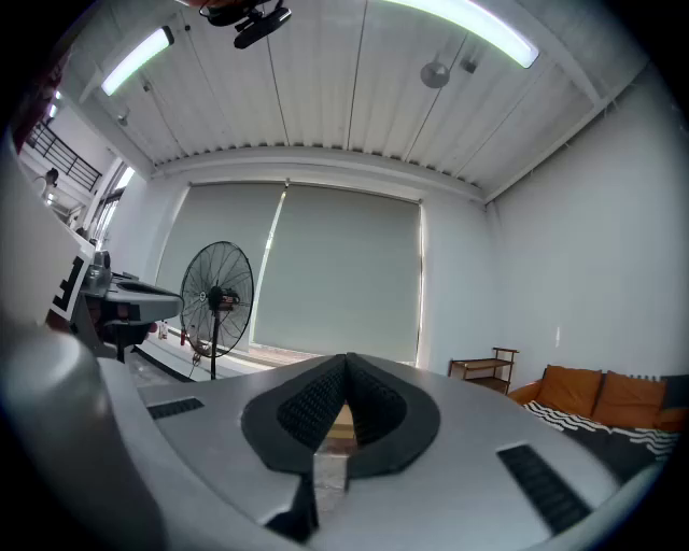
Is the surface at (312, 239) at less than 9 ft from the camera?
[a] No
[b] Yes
b
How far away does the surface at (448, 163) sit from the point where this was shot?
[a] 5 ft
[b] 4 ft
a
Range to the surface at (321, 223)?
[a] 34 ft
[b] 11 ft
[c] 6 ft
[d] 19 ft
c
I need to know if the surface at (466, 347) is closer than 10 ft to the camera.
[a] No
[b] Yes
b
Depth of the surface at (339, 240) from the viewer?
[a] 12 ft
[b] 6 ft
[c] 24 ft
b
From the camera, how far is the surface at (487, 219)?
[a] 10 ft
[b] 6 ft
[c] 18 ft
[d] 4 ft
b
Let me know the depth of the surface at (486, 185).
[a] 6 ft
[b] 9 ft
a
